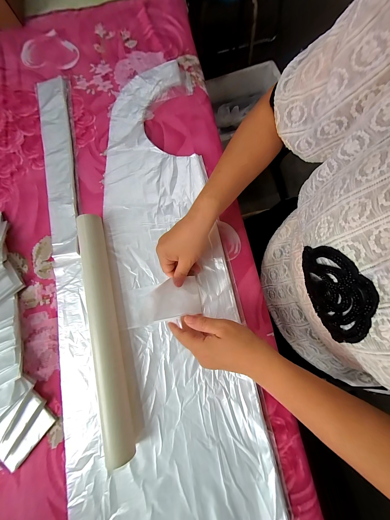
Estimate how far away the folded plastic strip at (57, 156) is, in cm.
38.7
